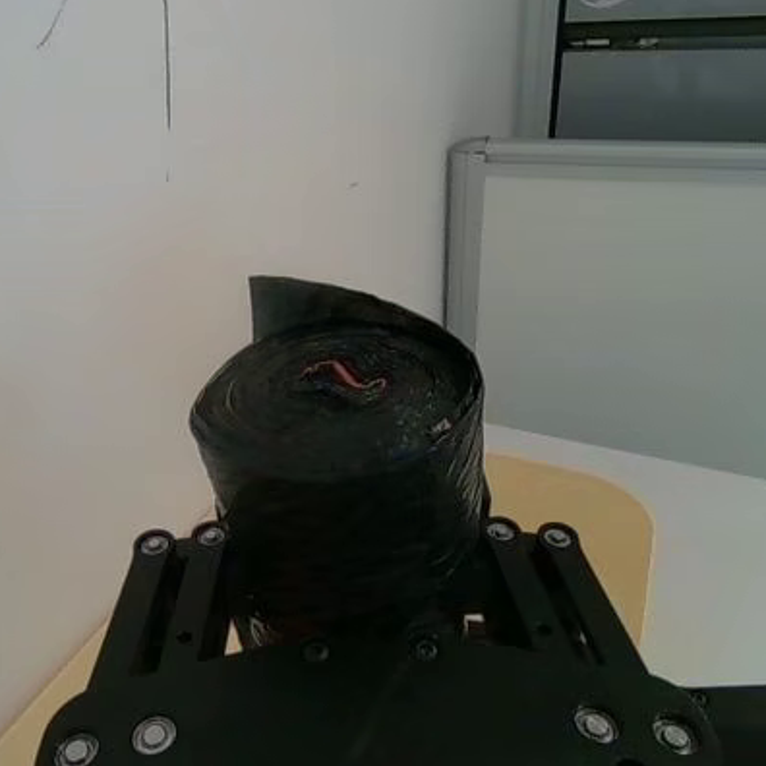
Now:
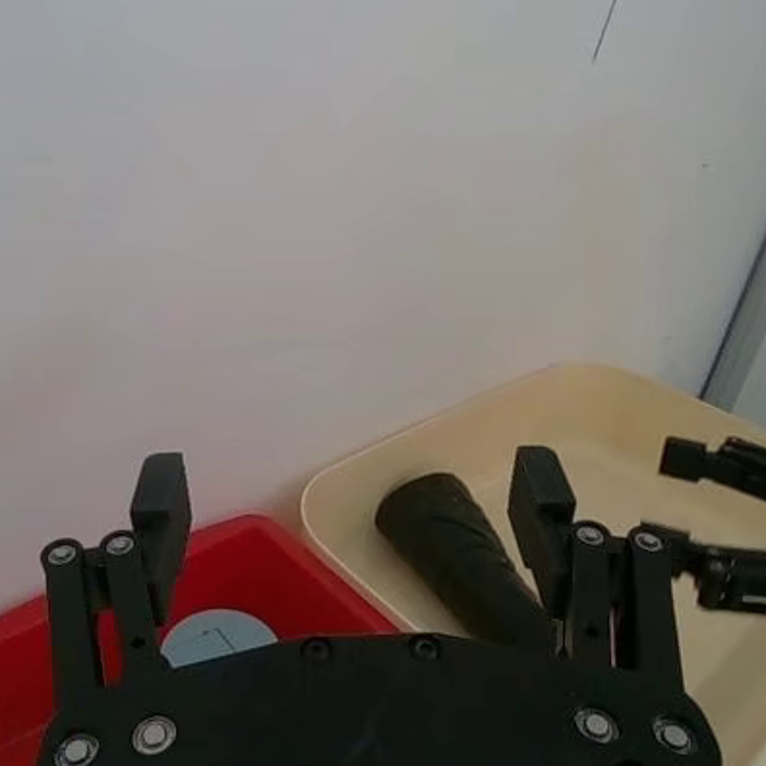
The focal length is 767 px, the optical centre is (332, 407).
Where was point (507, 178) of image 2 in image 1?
[112, 292]
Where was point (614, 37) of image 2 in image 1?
[186, 90]
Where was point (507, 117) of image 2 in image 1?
[77, 226]
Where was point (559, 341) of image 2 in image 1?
hidden
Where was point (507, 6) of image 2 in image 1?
[13, 99]
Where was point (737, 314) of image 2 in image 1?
[446, 304]
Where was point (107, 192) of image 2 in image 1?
out of view
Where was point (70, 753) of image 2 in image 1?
on the gripper
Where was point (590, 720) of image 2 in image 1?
on the gripper
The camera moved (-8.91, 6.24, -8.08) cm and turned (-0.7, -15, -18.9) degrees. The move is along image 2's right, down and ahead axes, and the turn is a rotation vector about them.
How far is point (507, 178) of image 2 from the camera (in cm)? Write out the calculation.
Match in image 1: (112, 292)
Lens distortion: small
Without the rotation = (112, 292) rotated by (0.7, 15, 18.9) degrees = (363, 256)
Disparity in x = 363 - 507 = -144 px
Pixels from centre = 363 - 332 = 31 px
Depth = (focal length * move right - pixels from centre * move ahead) / disparity = (767 * (-8.91) - 31 * (-8.08)) / (-144) = (-6833.97 - (-250.48)) / (-144) = -6583.49 / (-144) = 45.7 cm
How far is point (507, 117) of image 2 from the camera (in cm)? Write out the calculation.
Match in image 1: (77, 226)
Lens distortion: small
Without the rotation = (77, 226) rotated by (0.7, 15, 18.9) degrees = (353, 185)
Disparity in x = 353 - 507 = -154 px
Pixels from centre = 353 - 332 = 21 px
Depth = (focal length * move right - pixels from centre * move ahead) / disparity = (767 * (-8.91) - 21 * (-8.08)) / (-154) = (-6833.97 - (-169.68)) / (-154) = -6664.29 / (-154) = 43.3 cm
